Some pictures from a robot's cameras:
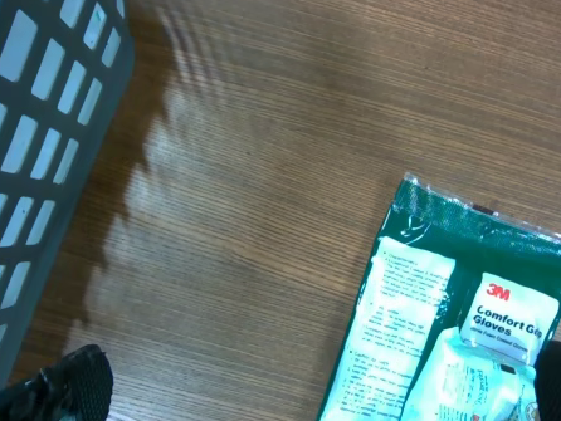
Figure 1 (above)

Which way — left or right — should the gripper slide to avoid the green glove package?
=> Left
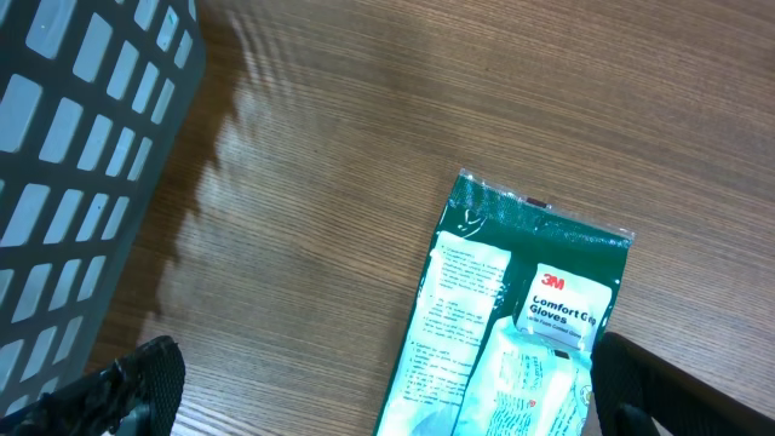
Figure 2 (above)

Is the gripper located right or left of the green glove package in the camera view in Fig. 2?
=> Left
